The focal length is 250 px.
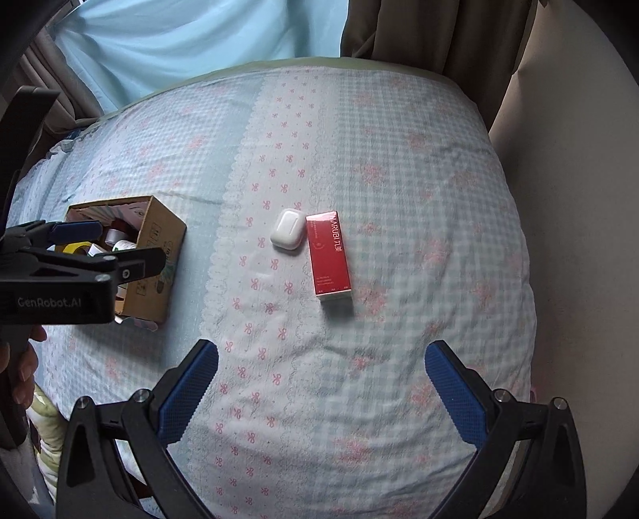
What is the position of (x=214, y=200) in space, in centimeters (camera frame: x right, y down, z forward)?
(-17.5, -12.1, 36.5)

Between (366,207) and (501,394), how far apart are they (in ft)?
1.016

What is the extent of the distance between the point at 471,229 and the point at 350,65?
500 mm

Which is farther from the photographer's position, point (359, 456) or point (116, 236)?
point (116, 236)

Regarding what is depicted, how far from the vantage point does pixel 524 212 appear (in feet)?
1.470

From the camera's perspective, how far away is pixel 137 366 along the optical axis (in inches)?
11.77

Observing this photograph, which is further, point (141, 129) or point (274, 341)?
point (141, 129)

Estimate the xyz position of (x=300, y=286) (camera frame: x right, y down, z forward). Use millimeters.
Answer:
(-26, 18, 322)

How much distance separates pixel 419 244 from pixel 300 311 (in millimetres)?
186

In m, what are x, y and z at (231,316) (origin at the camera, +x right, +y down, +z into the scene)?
(-0.121, 0.059, 0.317)

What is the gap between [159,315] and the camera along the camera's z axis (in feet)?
1.011

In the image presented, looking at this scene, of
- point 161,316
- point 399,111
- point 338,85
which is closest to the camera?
point 161,316

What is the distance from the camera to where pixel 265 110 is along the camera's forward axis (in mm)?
416

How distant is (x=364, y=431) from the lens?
0.839 feet

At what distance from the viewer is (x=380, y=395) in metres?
0.271

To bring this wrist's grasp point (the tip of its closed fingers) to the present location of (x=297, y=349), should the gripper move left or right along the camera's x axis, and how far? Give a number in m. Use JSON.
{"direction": "left", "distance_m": 0.030}

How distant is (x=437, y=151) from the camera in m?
0.361

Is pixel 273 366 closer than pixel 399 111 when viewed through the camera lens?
Yes

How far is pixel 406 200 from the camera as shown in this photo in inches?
13.34

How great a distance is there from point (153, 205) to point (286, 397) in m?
0.312

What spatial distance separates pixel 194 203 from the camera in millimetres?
368

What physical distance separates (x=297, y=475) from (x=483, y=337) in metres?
0.314

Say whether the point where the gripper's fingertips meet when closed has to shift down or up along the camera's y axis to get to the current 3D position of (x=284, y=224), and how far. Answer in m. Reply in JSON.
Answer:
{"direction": "up", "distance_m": 0.104}

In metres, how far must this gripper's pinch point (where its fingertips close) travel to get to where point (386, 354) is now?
0.188

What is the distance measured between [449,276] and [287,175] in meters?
0.287

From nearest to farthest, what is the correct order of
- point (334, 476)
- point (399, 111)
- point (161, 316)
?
point (334, 476) < point (161, 316) < point (399, 111)

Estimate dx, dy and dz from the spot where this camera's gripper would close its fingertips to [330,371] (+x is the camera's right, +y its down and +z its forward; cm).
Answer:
(1.2, 8.5, 15.8)
